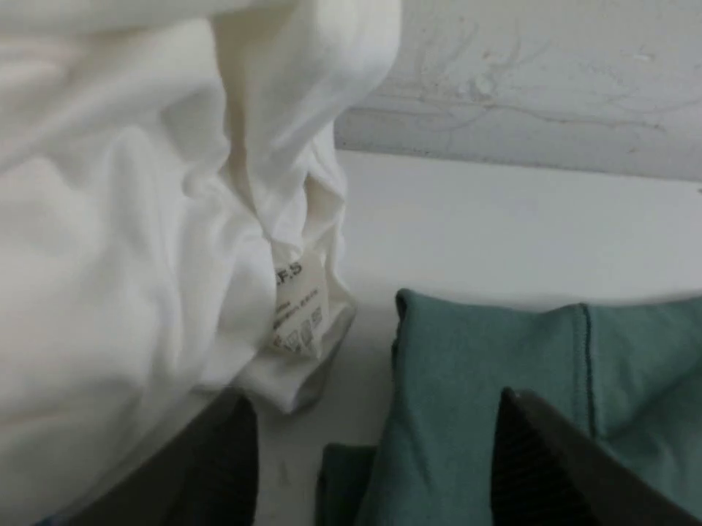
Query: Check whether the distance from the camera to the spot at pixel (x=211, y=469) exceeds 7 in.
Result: no
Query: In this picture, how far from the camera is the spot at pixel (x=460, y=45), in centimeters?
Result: 21.4 cm
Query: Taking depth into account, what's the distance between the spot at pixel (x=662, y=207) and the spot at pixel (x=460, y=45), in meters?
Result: 0.093 m
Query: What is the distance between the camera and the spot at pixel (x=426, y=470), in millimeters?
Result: 155 mm
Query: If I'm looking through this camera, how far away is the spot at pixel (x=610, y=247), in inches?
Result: 8.6 in
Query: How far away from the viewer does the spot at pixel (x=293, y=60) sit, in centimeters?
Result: 12.3 cm
